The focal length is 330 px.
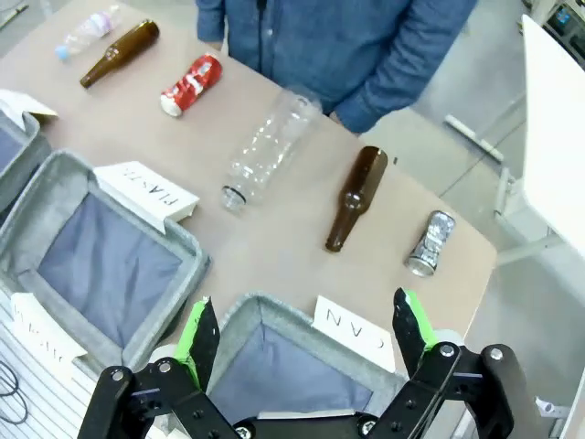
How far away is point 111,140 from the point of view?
0.51 meters

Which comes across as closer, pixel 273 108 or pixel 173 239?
pixel 173 239

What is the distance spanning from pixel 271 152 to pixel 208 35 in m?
0.32

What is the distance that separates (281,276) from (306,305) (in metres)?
0.06

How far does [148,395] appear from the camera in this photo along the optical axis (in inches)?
3.55

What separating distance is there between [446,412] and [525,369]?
605mm

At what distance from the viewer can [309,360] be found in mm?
463

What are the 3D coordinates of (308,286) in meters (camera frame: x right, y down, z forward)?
(0.018, 0.093, 0.500)

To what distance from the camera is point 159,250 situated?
458 millimetres

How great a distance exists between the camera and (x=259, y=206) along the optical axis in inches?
20.61

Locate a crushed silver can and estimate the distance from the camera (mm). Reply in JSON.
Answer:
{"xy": [431, 243], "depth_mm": 518}

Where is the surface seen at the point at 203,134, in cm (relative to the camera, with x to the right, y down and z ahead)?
(-16.1, -15.6, 54.3)

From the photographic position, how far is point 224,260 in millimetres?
486

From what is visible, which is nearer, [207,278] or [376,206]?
[207,278]

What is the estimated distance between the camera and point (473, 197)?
1.69 meters

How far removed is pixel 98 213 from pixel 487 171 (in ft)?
6.53

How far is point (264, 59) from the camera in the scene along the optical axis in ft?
1.99

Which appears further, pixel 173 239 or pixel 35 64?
pixel 35 64
